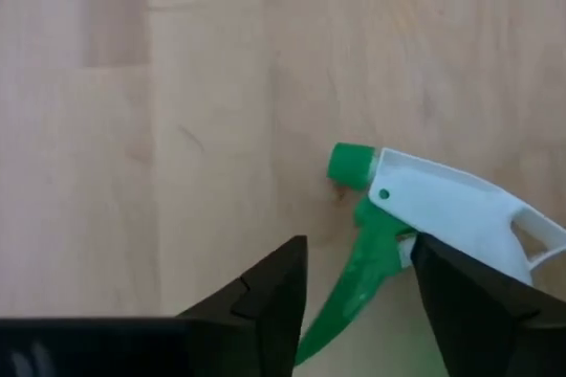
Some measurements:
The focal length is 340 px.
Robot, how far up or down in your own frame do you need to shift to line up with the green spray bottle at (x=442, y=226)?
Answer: up by 0.4 inches
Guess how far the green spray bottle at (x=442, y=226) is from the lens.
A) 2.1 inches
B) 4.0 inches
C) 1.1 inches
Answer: B
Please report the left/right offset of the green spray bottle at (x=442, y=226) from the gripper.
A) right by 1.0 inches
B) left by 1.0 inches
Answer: A
